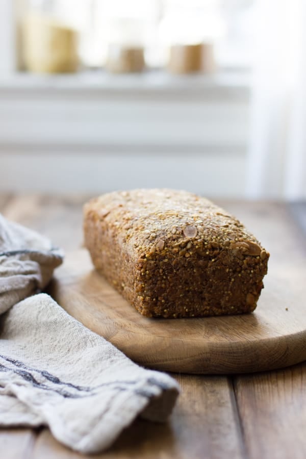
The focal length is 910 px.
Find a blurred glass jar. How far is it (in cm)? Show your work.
Position in the image: (125, 46)
Edges: (124, 72), (126, 18)
Size in the image = √((126 - 124)² + (72 - 18)²) = 54 px
Physical size ≈ 14.0 cm
Distance = focal length × physical size / size in the image = 910 × 14.0 / 54 = 235.9 cm
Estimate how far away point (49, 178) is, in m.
2.446
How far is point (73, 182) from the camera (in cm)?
243.8
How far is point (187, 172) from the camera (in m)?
2.408
